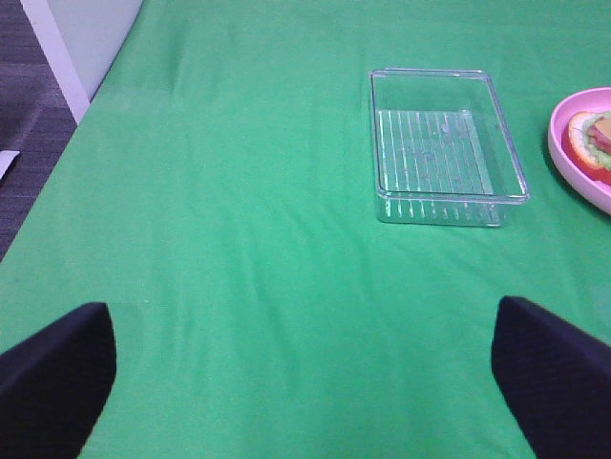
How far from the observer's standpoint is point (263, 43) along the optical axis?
66.2 centimetres

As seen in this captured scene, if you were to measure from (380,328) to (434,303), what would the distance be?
54 mm

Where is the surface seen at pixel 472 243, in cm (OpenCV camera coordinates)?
(15.8, 3.3, 44.3)

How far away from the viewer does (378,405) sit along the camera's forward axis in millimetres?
349

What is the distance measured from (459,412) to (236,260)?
0.218 metres

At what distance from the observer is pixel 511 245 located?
1.454 feet

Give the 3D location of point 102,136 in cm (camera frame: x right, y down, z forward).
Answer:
(-22.6, -8.1, 53.4)

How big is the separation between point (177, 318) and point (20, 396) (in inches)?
12.56

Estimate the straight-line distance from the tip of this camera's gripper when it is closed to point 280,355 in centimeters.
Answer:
26.6

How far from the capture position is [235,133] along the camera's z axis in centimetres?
54.0

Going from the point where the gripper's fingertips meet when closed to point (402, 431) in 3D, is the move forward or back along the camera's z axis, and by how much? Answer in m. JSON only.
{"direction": "forward", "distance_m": 0.217}

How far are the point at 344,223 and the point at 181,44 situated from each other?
0.376m

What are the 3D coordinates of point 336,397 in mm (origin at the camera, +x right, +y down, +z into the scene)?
(24, 140, 352)

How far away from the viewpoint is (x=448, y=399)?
1.156ft

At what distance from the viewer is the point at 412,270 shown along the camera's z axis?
1.392 ft

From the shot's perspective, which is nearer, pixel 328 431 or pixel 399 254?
pixel 328 431

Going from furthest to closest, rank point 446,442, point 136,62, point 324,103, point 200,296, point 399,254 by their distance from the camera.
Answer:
1. point 136,62
2. point 324,103
3. point 399,254
4. point 200,296
5. point 446,442

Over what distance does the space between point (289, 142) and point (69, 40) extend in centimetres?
26.9

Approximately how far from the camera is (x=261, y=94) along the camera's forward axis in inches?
23.11

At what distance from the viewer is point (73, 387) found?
0.329ft

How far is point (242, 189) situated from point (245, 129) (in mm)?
94

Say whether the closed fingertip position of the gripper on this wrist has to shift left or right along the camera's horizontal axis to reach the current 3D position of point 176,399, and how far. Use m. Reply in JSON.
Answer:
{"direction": "left", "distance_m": 0.094}

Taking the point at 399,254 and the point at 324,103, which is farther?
the point at 324,103

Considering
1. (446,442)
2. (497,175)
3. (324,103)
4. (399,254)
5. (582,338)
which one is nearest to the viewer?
(582,338)

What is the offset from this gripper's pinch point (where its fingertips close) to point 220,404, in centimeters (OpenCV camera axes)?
(-6.1, 11.3, 22.8)

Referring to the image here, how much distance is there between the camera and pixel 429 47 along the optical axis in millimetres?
659
